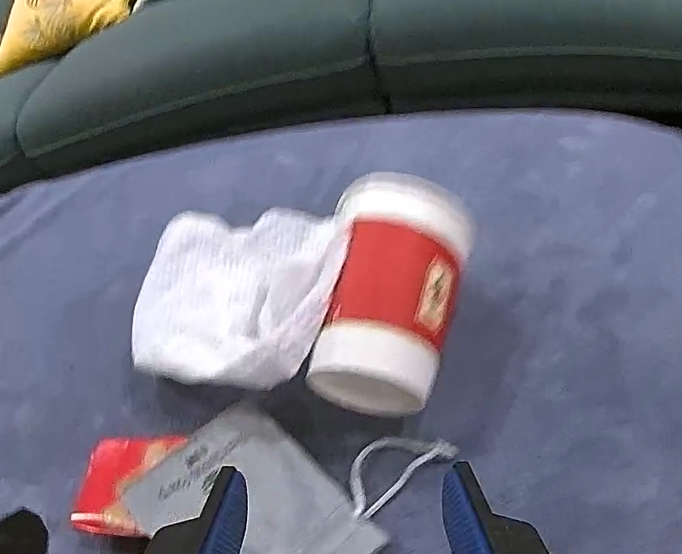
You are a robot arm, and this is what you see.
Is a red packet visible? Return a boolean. True
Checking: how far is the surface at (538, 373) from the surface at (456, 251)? Looks like 67 mm.
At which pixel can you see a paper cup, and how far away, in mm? (396, 298), 198 mm
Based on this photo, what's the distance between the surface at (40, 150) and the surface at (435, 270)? Just about 938 mm.
